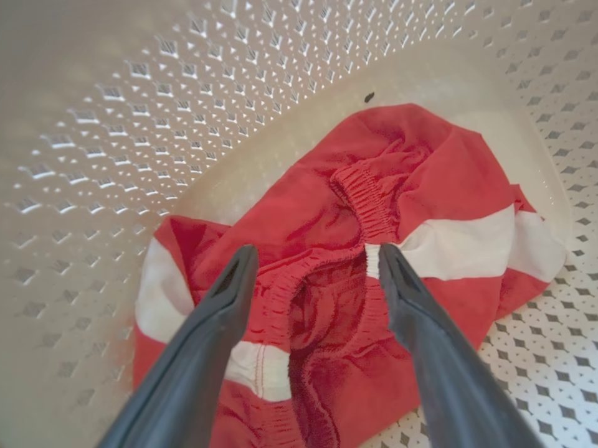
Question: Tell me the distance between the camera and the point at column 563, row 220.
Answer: Roughly 17.6 centimeters.

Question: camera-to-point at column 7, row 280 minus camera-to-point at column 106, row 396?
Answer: Roughly -2.8 centimeters.

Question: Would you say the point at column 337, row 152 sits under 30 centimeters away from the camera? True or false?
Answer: True.

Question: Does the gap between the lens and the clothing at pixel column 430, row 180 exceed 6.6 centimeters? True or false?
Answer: True.

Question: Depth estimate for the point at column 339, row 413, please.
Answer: Roughly 17.0 centimeters.

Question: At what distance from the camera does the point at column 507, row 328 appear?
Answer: Roughly 17.5 centimeters.

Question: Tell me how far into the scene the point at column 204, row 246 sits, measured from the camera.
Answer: Roughly 17.9 centimeters.

